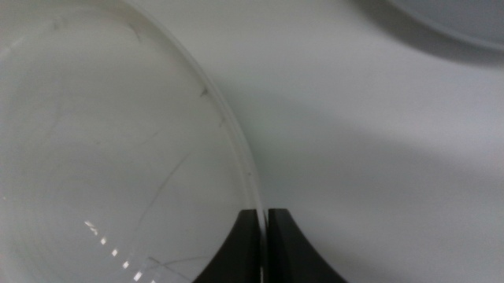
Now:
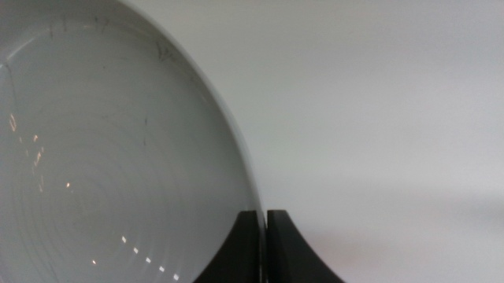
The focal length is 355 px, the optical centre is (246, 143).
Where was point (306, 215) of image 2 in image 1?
out of view
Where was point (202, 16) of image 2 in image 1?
out of view
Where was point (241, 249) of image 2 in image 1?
on the gripper
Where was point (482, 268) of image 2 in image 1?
out of view
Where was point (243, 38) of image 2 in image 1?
out of view
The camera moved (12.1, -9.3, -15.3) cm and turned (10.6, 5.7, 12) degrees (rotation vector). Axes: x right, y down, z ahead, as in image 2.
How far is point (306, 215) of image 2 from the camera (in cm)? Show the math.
Match in image 1: out of view, so can't triangulate
Depth ≈ 31.3 cm
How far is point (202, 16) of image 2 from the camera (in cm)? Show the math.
Match in image 1: out of view, so can't triangulate
Depth ≈ 34.1 cm
